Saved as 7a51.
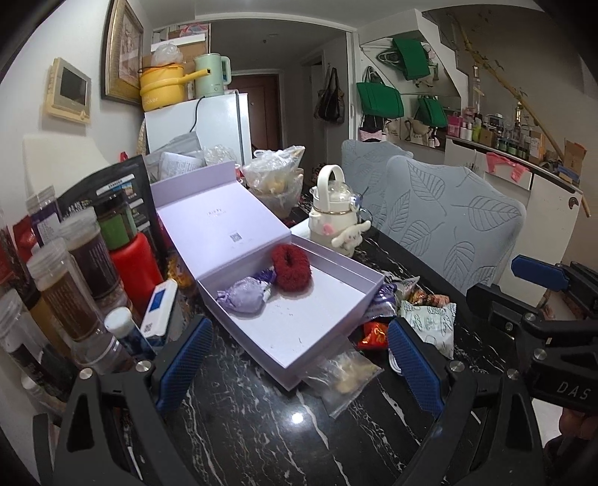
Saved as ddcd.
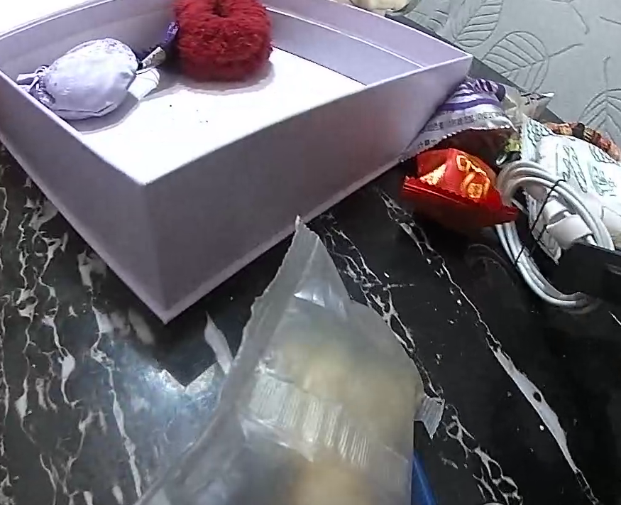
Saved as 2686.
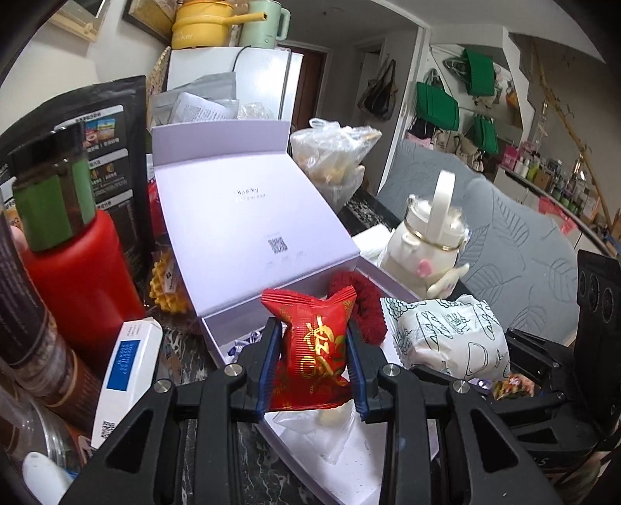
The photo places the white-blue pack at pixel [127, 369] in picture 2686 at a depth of 11.9 centimetres.
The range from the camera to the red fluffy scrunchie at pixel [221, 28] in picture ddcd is 24.3 centimetres.
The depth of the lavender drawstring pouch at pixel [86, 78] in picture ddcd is 20.7 centimetres.
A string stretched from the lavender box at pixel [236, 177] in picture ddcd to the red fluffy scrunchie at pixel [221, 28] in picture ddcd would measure 16.2 centimetres.
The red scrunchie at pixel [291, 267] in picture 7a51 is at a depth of 40.2 centimetres.
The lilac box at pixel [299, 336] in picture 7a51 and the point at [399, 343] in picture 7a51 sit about 24.8 centimetres from each other.
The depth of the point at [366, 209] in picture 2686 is 60.4 centimetres.
